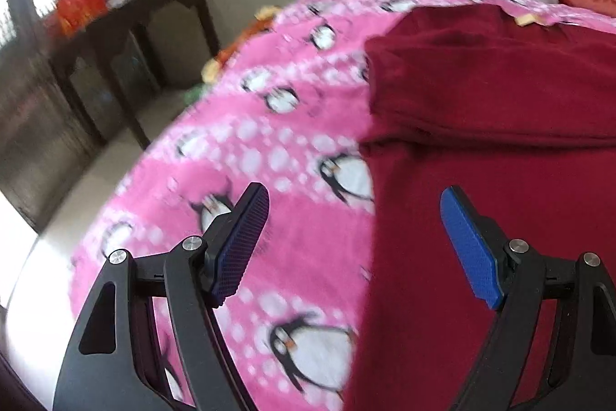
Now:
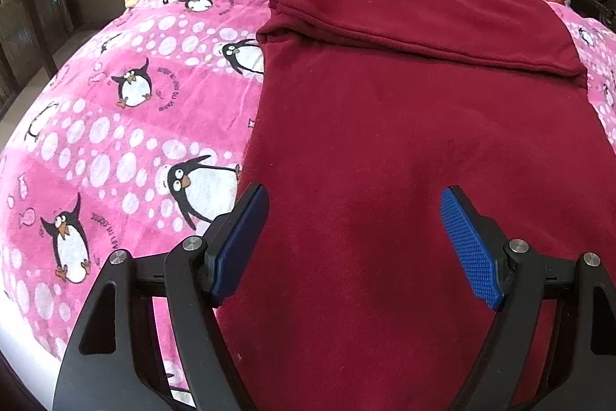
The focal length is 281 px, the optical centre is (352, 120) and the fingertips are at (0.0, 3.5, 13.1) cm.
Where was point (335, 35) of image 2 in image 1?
[452, 139]
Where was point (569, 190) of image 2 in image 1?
out of view
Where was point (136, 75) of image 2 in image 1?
[218, 202]
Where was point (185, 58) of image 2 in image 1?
[275, 179]
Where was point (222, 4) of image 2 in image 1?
[310, 99]
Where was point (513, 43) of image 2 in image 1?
out of view
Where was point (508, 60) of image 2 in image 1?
out of view
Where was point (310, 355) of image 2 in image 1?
out of view
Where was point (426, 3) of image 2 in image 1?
[544, 73]
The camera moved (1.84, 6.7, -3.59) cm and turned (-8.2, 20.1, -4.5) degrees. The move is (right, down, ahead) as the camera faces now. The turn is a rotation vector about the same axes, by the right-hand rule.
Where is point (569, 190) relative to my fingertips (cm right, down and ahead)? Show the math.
Match in image 1: out of view, so can't triangulate
Depth by eye ≈ 16.8 cm
Right of the camera ≈ 17.2 cm
Down from the camera ≈ 5.5 cm
From the fingertips = (right, down, depth) - fingertips = (17.2, 5.5, 16.8) - (0.0, 3.5, 13.1) = (17.2, 2.0, 3.7) cm
Would the fingertips close on that exact spot? no
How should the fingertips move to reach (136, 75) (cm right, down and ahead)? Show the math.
Match in image 1: (218, 202)
Lens distortion: too large to triangulate
Depth by eye ≈ 18.7 cm
Right of the camera ≈ -18.6 cm
Down from the camera ≈ -3.9 cm
From the fingertips = (right, down, depth) - fingertips = (-18.6, -3.9, 18.7) - (0.0, 3.5, 13.1) = (-18.6, -7.4, 5.6) cm
Would the fingertips close on that exact spot? no
